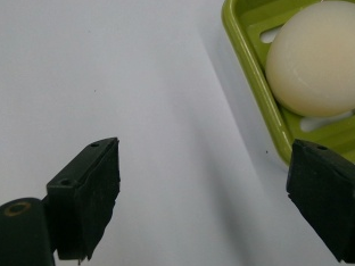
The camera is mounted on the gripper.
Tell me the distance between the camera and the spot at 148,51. 19.8 centimeters.
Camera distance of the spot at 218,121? 18.4 centimeters.
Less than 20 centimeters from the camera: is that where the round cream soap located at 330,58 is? Yep.
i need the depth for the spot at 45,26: 21.2 centimeters.
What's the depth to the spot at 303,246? 16.5 centimeters.
